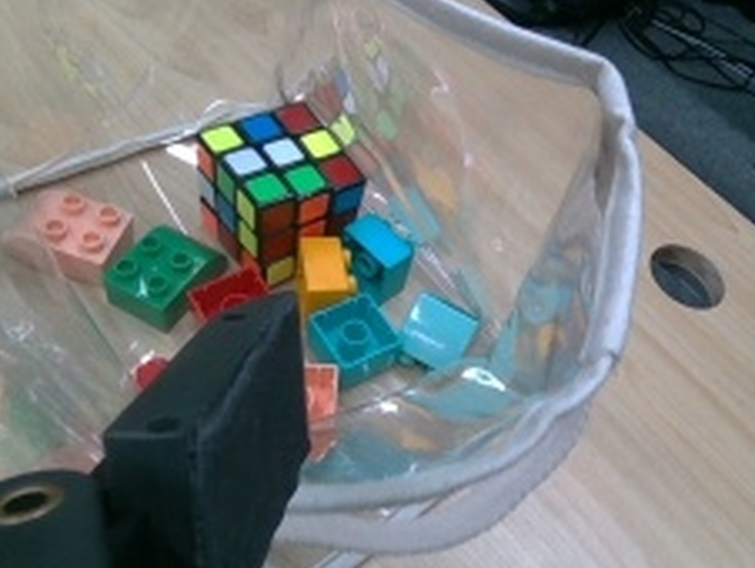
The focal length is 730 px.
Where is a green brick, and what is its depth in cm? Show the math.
Pixel: (162, 272)
Opposite edges: (127, 312), (192, 240)
Apparent size = √((192 - 127)² + (312 - 240)²) = 97 px
Real size ≈ 4.2 cm
Depth = focal length · real size / apparent size = 730 · 4.2 / 97 = 31.6 cm
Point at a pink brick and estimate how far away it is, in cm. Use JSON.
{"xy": [71, 232], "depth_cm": 32.0}
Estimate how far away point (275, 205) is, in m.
0.31
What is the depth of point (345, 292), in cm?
33.2
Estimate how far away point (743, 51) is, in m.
1.98
